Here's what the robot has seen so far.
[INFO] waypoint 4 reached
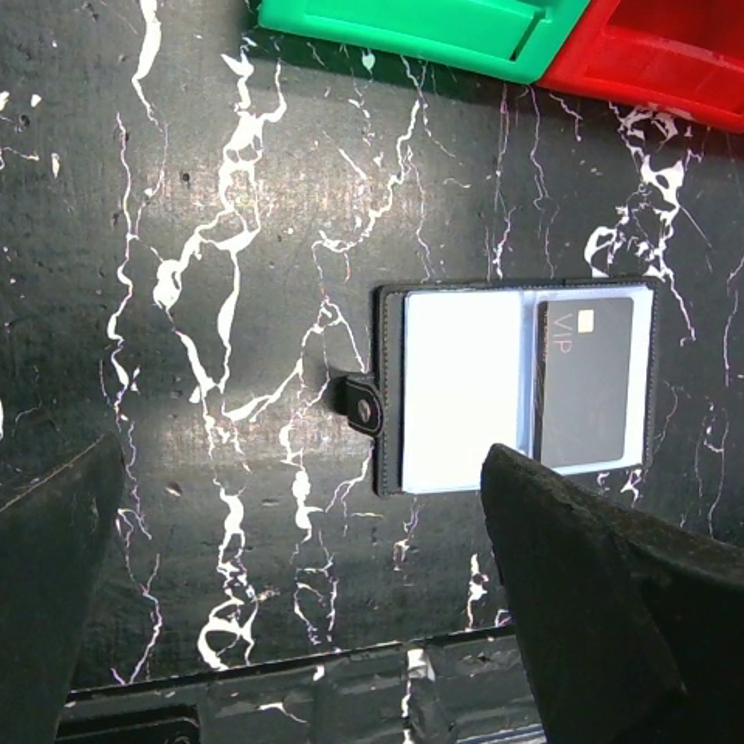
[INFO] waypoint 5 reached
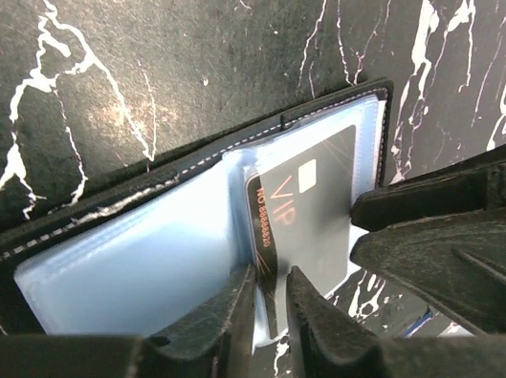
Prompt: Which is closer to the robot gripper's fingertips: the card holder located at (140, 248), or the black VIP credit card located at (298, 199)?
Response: the black VIP credit card

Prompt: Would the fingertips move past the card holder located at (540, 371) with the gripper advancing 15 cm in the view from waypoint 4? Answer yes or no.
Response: yes

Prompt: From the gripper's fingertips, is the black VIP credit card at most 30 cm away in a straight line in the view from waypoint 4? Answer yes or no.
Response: yes

